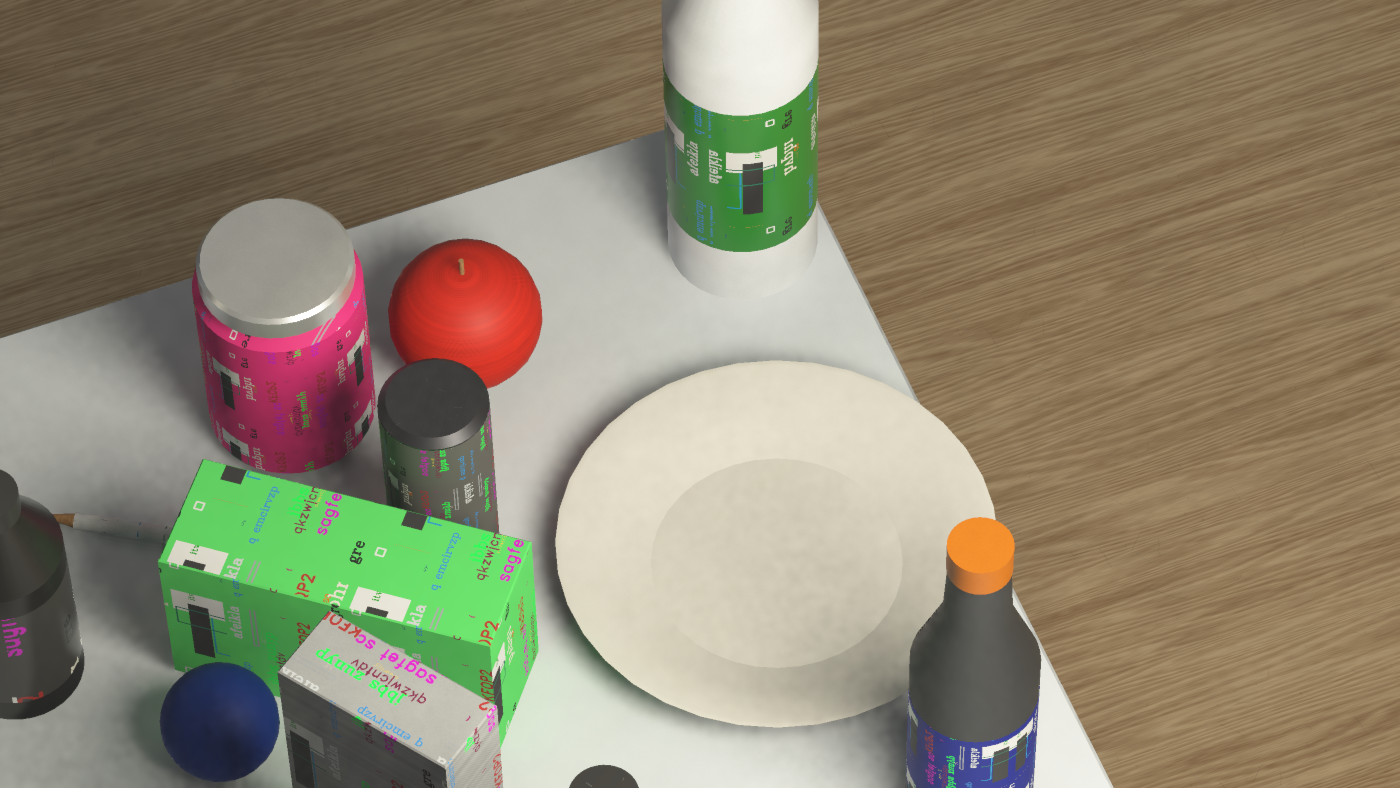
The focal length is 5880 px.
The vector from the plate located at 765,540 to the box located at 350,564 has a length of 0.23 m.
Measured from the camera, the ball located at 219,722 is 2.76 m away.
Seen from the camera, the spot at pixel 363,370 lies at a depth of 2.87 m.
Straight-line distance, the can located at 439,443 to the ball located at 219,722: 0.17 m.
Going straight from the spot at pixel 963,722 to the spot at pixel 926,396 covers 1.14 m.
The camera sees the can located at 439,443 at a depth of 2.75 m.
